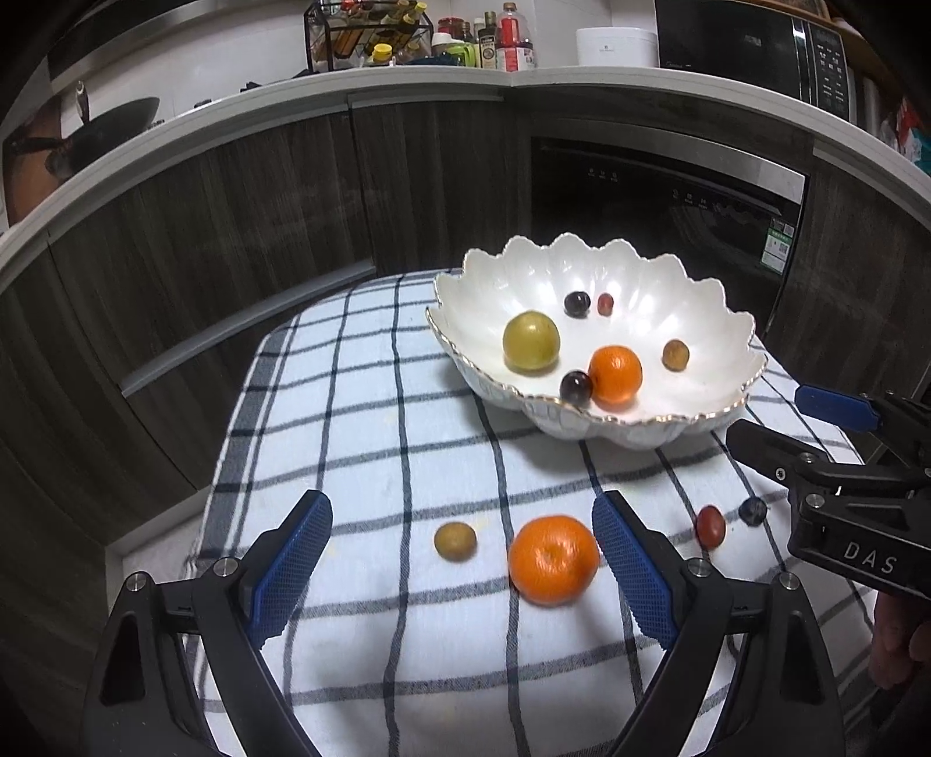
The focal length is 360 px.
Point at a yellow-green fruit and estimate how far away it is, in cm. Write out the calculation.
Location: (531, 335)
Edges: (531, 310), (531, 371)
Apparent size = 371 − 310 = 61 px
Real size ≈ 4.9 cm
Depth = focal length × real size / apparent size = 360 × 4.9 / 61 = 28.9 cm
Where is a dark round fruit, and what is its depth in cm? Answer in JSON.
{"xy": [576, 385], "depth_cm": 24.8}
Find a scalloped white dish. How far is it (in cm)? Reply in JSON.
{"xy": [661, 306], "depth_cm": 33.1}
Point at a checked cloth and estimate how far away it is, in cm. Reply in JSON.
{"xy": [405, 653], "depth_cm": 14.7}
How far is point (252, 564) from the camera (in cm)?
6.9
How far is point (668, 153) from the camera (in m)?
0.434
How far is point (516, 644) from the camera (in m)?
0.149
